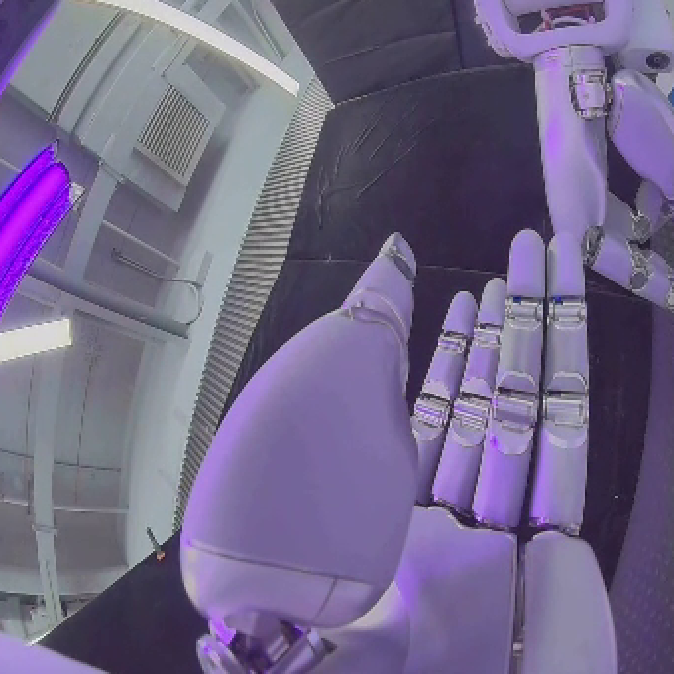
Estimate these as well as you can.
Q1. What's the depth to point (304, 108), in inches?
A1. The distance between the lens and point (304, 108) is 58.7 inches.

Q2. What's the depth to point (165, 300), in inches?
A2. The distance between the lens and point (165, 300) is 76.9 inches.

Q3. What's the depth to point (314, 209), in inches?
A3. The distance between the lens and point (314, 209) is 45.3 inches.

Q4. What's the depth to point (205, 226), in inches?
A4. The distance between the lens and point (205, 226) is 70.8 inches.

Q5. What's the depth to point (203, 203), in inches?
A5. The distance between the lens and point (203, 203) is 75.2 inches.

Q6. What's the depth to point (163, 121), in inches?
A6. The distance between the lens and point (163, 121) is 61.7 inches.

